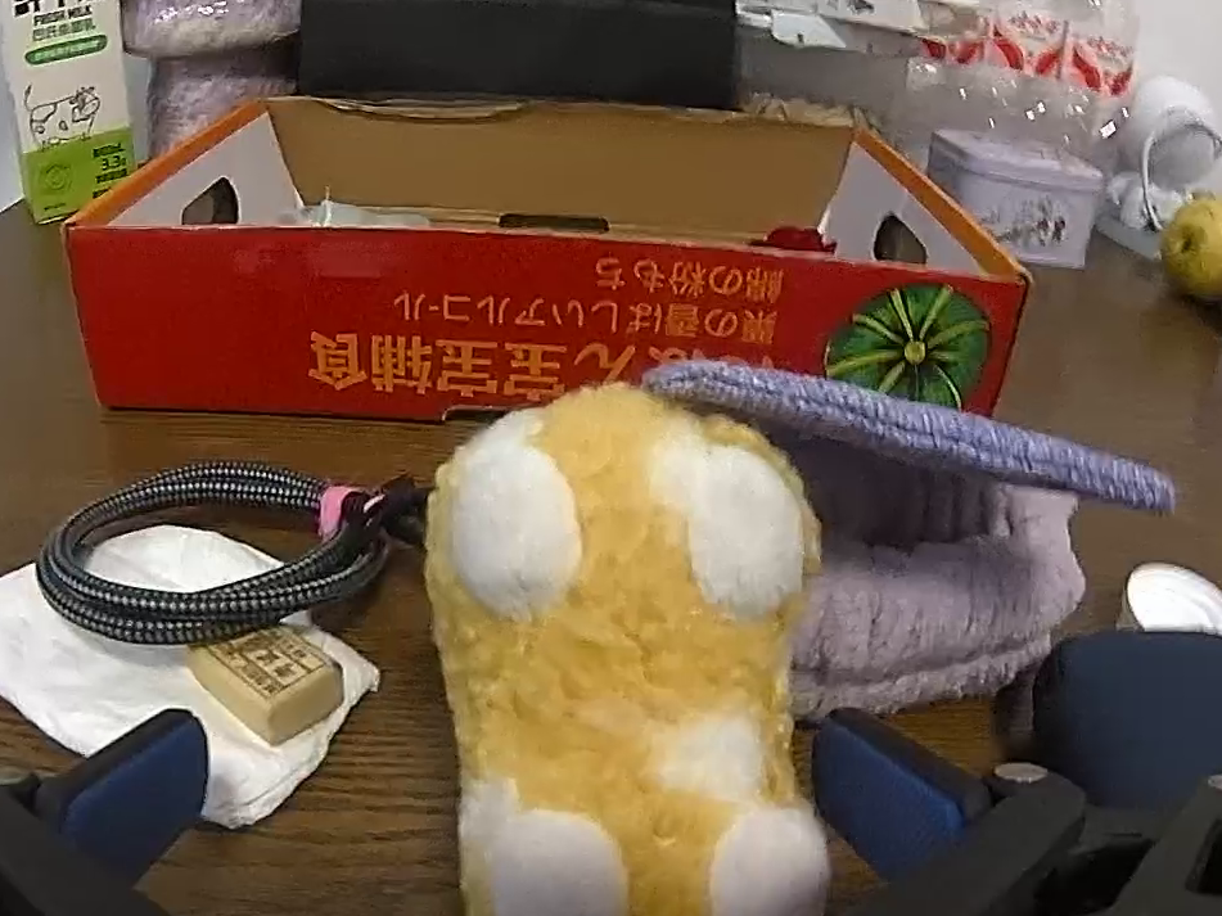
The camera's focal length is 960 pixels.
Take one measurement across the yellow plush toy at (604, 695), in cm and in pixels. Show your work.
Actual span: about 5.1 cm
Endpoints: (447, 701), (789, 690)
Span in pixels = sqrt((789 - 447)^2 + (701 - 690)^2) = 342 px
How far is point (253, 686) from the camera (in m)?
0.201
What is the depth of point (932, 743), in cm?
21.1
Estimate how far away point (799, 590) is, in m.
0.134
